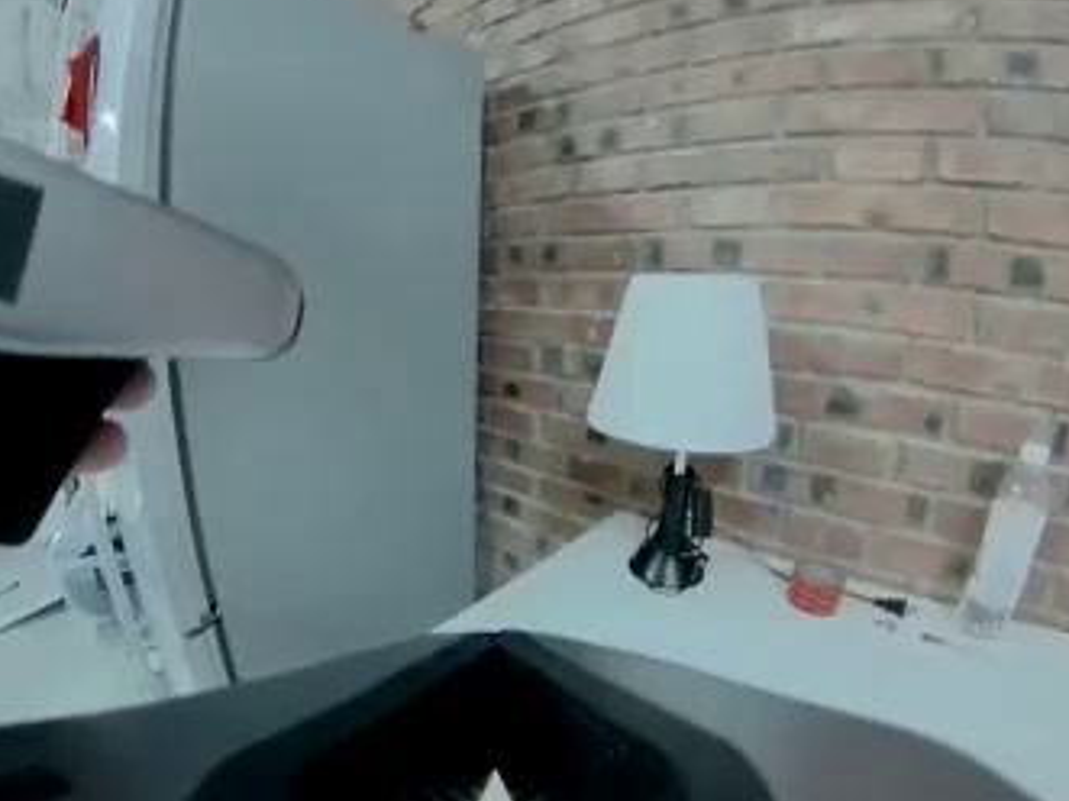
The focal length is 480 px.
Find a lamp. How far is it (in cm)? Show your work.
Location: (686, 382)
Edge pixels: (605, 434), (773, 434)
Size in pixels = 773 - 605 = 168 px
True size ≈ 17.7 cm
Distance = focal length × true size / size in pixels = 480 × 17.7 / 168 = 50.6 cm
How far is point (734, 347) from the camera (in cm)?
46.1
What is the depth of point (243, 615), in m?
0.573
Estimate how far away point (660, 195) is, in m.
0.651
